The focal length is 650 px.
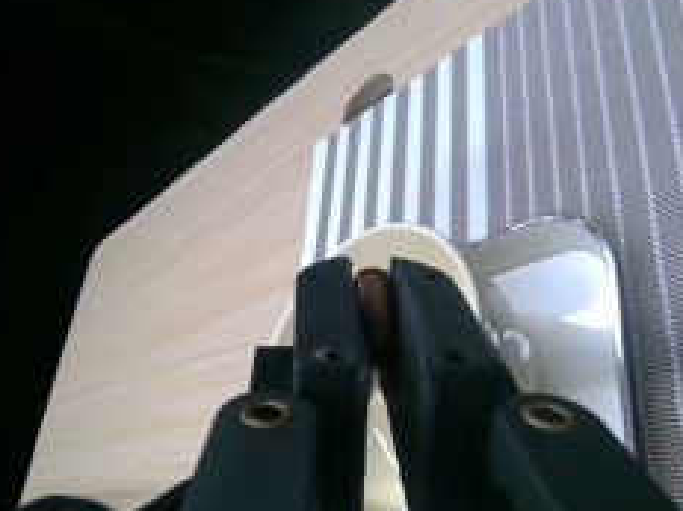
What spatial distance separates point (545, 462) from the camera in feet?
0.205

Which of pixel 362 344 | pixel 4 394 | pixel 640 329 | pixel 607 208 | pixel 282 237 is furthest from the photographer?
pixel 4 394

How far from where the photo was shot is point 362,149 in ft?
1.410

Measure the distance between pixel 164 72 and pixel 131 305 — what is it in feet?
3.759

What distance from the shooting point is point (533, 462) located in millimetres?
63

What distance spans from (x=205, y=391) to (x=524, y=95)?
0.298 m

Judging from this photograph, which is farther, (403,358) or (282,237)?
(282,237)

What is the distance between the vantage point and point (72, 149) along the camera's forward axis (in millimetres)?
1436

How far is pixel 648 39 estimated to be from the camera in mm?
282

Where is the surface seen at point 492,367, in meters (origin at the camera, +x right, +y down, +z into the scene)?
(0.017, 0.013, 0.076)

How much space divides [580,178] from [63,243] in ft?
4.229

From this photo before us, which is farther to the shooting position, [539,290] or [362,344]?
[539,290]

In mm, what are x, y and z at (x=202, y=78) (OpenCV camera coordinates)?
(-375, -477, 1714)

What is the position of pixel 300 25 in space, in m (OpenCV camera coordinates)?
(-0.104, -0.569, 1.586)

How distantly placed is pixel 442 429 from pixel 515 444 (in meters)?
0.012

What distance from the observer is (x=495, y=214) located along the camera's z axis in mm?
312

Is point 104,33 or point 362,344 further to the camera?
point 104,33

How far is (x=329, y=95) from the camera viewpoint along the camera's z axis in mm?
495

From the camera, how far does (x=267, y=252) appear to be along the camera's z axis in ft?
1.555

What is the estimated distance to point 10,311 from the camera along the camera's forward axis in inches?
49.54

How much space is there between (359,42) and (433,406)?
45.2cm

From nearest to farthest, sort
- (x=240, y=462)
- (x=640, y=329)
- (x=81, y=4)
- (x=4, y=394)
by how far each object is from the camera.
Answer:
(x=240, y=462) → (x=640, y=329) → (x=4, y=394) → (x=81, y=4)

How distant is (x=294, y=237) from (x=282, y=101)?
162 millimetres
